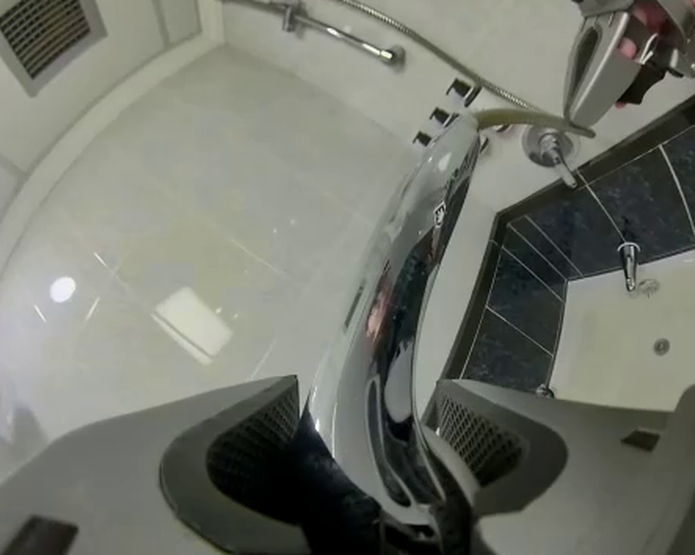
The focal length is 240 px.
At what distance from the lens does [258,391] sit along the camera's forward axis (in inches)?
3.65

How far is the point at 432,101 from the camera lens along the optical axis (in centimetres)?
51.4

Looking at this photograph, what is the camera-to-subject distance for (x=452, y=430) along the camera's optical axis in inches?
3.71

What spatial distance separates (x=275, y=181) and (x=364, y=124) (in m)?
0.352

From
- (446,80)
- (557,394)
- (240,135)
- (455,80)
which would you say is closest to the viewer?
(455,80)

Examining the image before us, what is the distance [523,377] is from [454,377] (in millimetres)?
299

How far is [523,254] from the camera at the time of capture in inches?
28.71

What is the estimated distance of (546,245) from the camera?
0.704 m

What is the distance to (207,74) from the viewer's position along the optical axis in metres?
0.570

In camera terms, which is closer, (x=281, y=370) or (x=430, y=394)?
(x=281, y=370)

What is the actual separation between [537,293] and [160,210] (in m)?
1.180

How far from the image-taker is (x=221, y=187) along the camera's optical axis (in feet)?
1.739

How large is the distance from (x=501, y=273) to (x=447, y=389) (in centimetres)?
74.0

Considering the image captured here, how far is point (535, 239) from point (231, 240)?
3.197 feet

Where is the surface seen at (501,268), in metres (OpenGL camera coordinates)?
(0.501, 0.022, -0.688)

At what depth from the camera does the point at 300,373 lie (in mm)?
500

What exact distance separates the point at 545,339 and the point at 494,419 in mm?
921

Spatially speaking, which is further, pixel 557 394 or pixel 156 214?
pixel 557 394

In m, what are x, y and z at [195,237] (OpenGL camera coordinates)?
(-0.351, 0.087, -0.497)

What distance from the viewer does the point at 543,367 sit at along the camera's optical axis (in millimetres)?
666

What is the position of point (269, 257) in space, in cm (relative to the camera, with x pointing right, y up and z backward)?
(-17.9, 4.3, -52.9)

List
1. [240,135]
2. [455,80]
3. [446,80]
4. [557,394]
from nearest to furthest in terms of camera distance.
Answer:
[455,80]
[446,80]
[240,135]
[557,394]
